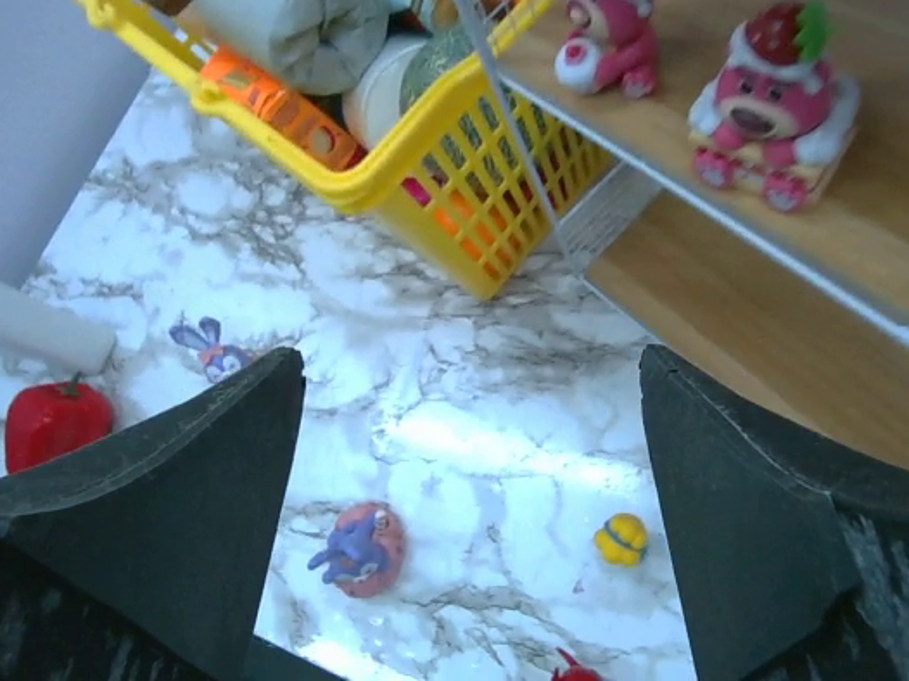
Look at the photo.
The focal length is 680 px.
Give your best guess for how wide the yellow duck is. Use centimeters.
It's about 3.0 cm across.
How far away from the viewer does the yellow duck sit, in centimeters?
Estimated at 40.5 cm.
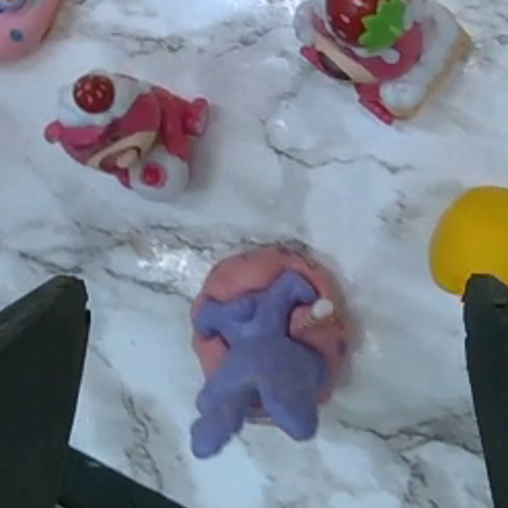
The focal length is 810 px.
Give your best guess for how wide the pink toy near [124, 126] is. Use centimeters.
It's about 3.3 cm across.
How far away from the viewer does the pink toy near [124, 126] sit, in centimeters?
Estimated at 27.1 cm.
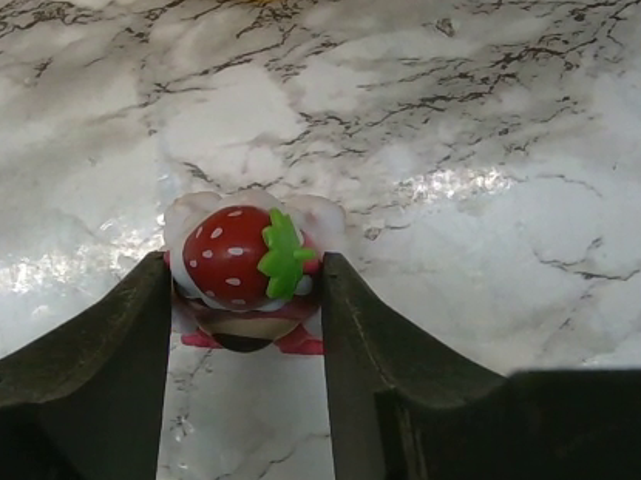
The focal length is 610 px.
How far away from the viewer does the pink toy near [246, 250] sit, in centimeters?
Estimated at 12.2 cm.
